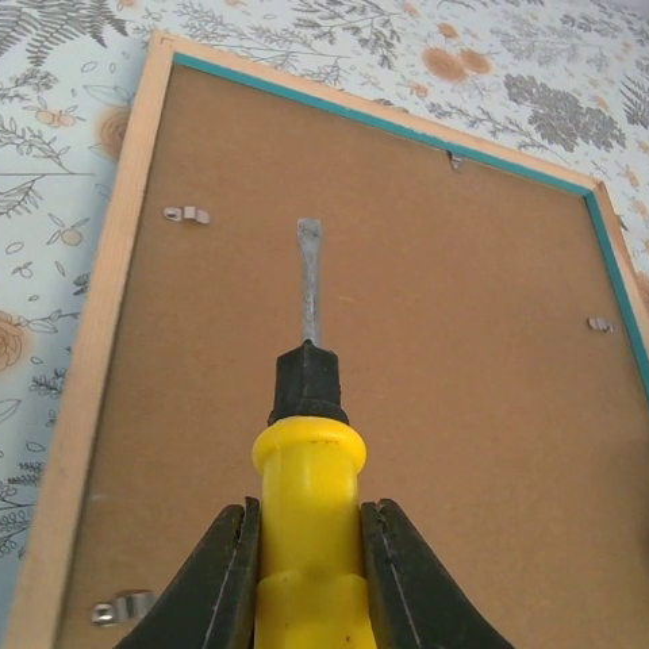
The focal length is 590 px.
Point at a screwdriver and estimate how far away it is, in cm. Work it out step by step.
Location: (307, 448)
Endpoints: (260, 434), (357, 433)
Apparent span = √((357 − 260)² + (434 − 433)²) = 97 px
Physical span ≈ 1.6 cm
Distance from the camera = focal length × physical span ÷ apparent span = 590 × 1.6 ÷ 97 = 9.7 cm
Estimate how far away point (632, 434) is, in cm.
33.3
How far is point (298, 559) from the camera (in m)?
0.070
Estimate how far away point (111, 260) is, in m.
0.262
